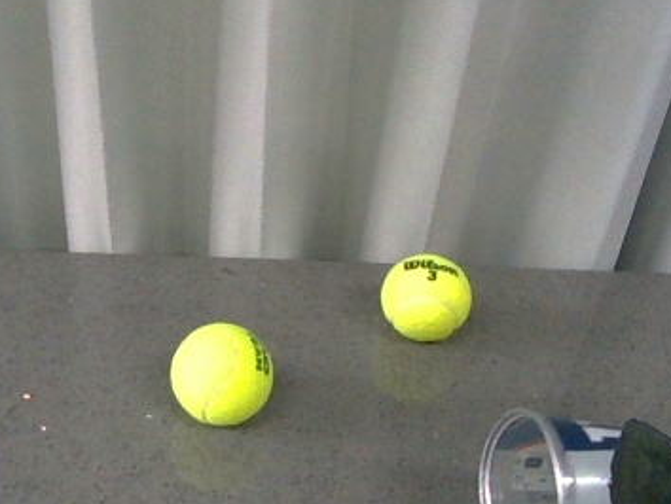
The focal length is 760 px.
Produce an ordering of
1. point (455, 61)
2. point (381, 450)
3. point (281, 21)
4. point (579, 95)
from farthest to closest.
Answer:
point (579, 95), point (455, 61), point (281, 21), point (381, 450)

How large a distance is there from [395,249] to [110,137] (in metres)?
0.28

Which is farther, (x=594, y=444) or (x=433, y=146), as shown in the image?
(x=433, y=146)

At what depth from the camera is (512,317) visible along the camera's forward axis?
67.7 centimetres

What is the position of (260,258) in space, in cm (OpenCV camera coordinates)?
(-7.1, 0.6, 70.9)

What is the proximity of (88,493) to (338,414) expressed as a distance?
0.594ft

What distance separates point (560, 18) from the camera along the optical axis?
0.66 metres

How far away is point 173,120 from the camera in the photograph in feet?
2.15

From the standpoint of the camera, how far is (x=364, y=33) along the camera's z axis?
0.64 meters

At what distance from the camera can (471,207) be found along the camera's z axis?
28.79 inches

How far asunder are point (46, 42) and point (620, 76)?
472mm

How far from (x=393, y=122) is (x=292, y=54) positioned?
0.368ft

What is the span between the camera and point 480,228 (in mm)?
748

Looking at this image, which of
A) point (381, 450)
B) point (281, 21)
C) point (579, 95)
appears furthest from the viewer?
point (579, 95)

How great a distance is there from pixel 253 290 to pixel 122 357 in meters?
0.15

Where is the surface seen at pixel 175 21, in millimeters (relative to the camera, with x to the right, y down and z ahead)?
(-130, -187, 610)

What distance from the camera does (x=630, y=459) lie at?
0.10 m

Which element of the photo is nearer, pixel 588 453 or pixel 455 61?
pixel 588 453

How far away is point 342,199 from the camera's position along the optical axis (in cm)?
72.0

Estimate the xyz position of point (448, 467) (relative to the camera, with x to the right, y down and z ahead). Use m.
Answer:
(0.072, 0.139, 0.495)

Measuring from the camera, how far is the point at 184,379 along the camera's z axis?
18.71 inches

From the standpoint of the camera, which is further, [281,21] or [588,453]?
[281,21]

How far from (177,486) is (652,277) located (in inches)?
20.87
